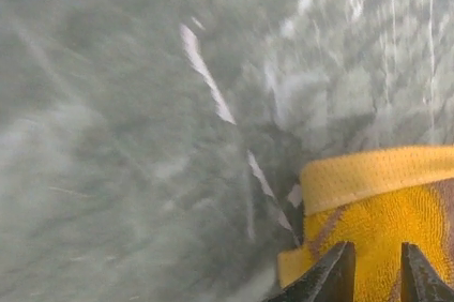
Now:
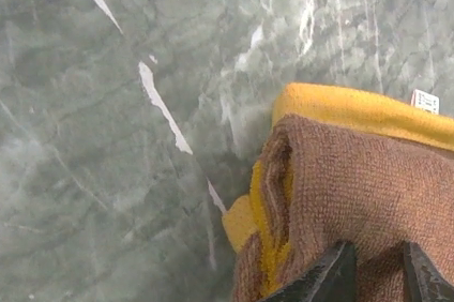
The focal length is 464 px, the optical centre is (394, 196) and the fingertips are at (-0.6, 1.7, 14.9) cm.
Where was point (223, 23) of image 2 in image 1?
out of view
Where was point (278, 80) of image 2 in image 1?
[326, 49]
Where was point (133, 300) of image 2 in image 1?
[172, 268]
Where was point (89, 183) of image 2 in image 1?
[132, 150]
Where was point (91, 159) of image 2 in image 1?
[134, 125]
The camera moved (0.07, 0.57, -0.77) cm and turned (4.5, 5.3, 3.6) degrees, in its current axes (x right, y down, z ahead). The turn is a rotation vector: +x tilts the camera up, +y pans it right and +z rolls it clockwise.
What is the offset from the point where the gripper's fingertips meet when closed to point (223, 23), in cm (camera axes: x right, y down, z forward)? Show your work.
Same point in image 1: out of view, so can't triangulate
Depth ≈ 15.5 cm
Right of the camera = (x − centre x) × depth ÷ focal length = (223 − 394) × 15.5 ÷ 464 = -5.7 cm
Down from the camera = (y − centre y) × depth ÷ focal length = (23 − 196) × 15.5 ÷ 464 = -5.8 cm
From the fingertips = (right, down, depth) − fingertips = (-5.7, -5.8, 15.5) − (-0.6, 1.7, 14.9) = (-5.1, -7.5, 0.6) cm
If I closed now, would that point be between the fingertips? no
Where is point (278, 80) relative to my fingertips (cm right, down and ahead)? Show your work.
Same point in image 1: (326, 49)
Lens distortion: small, but the shift is too small to rely on once the turn is undone
Depth ≈ 17.1 cm
Right of the camera = (x − centre x) × depth ÷ focal length = (278 − 394) × 17.1 ÷ 464 = -4.3 cm
Down from the camera = (y − centre y) × depth ÷ focal length = (80 − 196) × 17.1 ÷ 464 = -4.3 cm
From the fingertips = (right, down, depth) − fingertips = (-4.3, -4.3, 17.1) − (-0.6, 1.7, 14.9) = (-3.7, -6.0, 2.2) cm
If I closed now, would that point be between the fingertips? no
